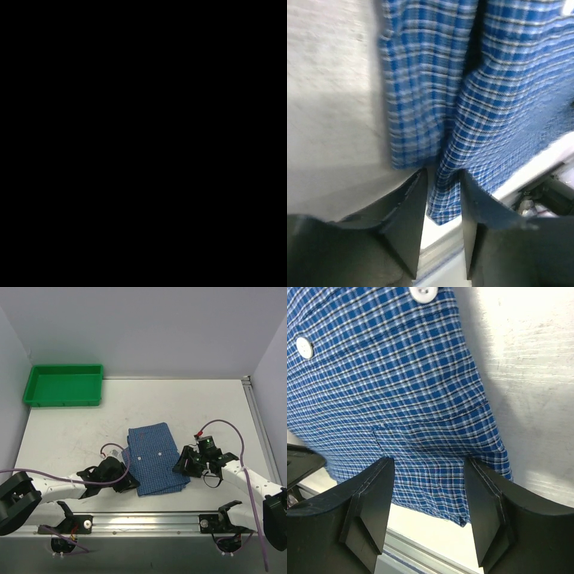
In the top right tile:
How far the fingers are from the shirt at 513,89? 2.6 in
